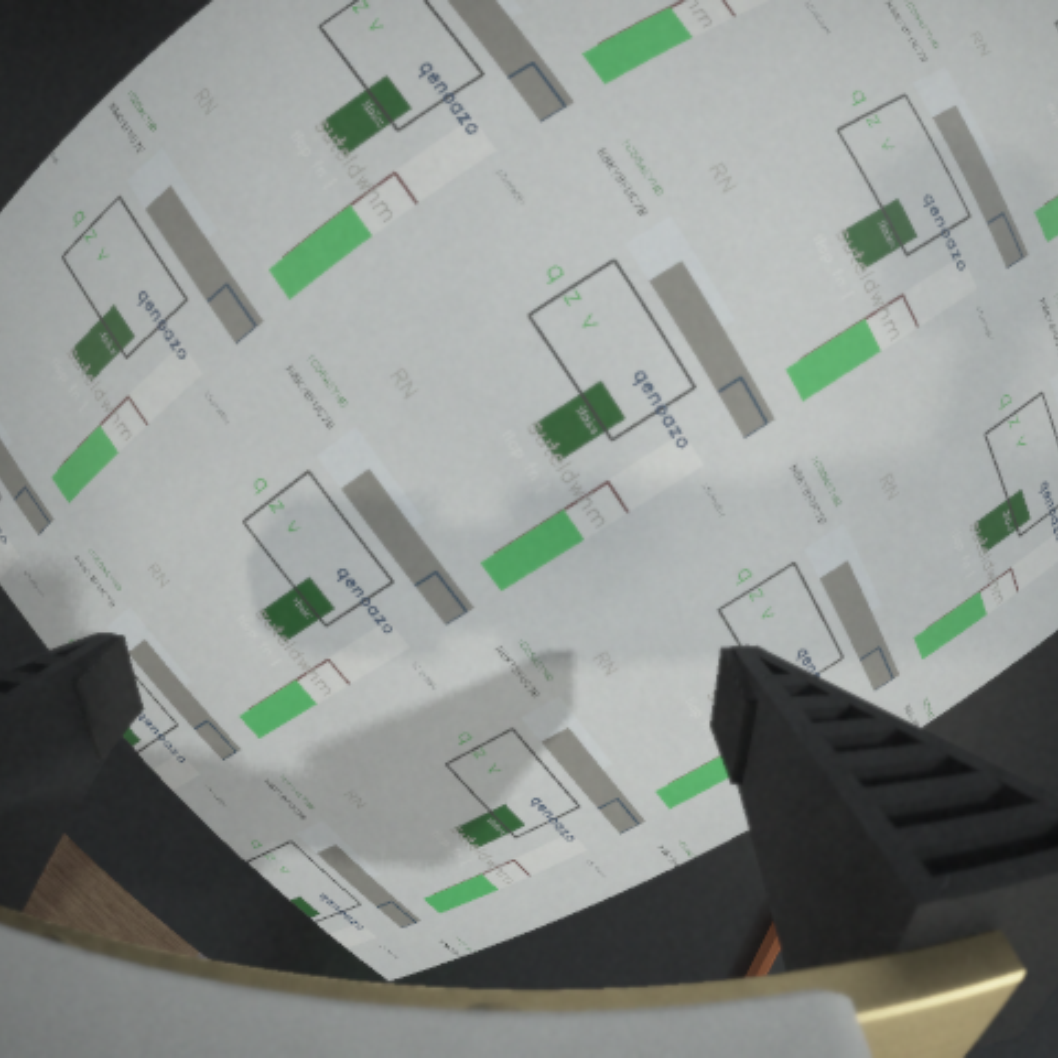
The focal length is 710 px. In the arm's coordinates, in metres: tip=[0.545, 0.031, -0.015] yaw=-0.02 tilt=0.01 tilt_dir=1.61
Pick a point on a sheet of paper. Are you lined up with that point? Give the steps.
Sheet of paper: pixel (574, 406)
Where the gripper would land: (430, 604)
Gap right in the image ≈ 0.026 m
Gap up in the image ≈ 0.038 m
Image right, in the arm's axes = (cos(yaw), sin(yaw)) = (cos(-0.02), sin(-0.02)) = (1.000, -0.020)
Image up, in the arm's axes = (-sin(yaw), cos(yaw)) = (0.020, 1.000)
Move = gap right · image right + gap up · image up = 0.026 · (1.000, -0.020) + 0.038 · (0.020, 1.000) = (0.027, 0.037) m
Goal = tip + move = (0.545, 0.031) + (0.027, 0.037) = (0.572, 0.068) m
Distance to move = √(0.027² + 0.037²) = 0.046 m
Lined up (within 0.02 m)? 0.046 ≥ 0.02, so no
